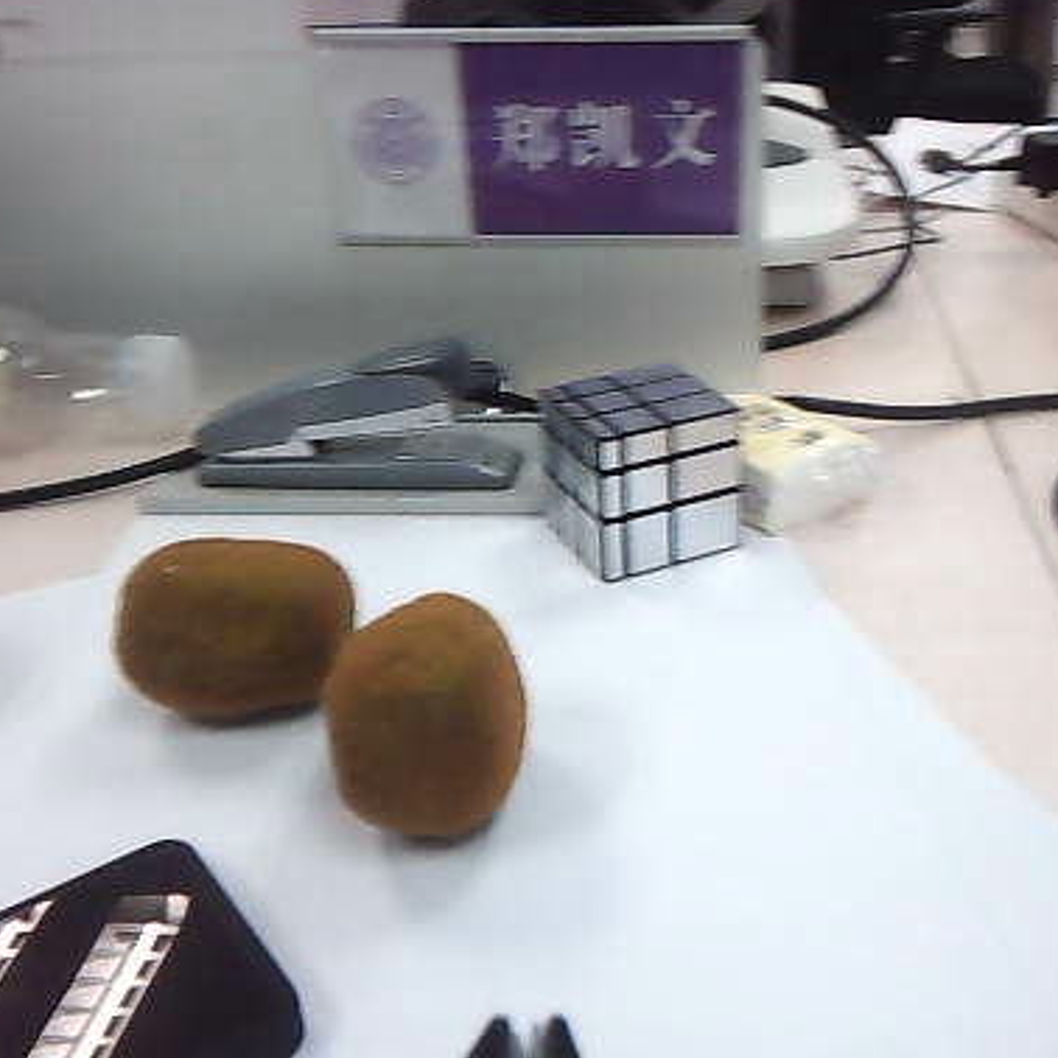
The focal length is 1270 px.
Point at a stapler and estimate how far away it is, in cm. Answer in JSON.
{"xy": [376, 424], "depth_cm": 52.3}
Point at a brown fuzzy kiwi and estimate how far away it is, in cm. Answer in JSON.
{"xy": [230, 625], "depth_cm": 37.1}
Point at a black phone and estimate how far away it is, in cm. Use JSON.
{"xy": [32, 1045], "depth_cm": 27.6}
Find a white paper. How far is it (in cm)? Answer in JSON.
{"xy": [829, 955], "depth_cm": 30.2}
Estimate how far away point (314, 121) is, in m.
0.55
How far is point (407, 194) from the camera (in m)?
0.56
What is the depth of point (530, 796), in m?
0.36
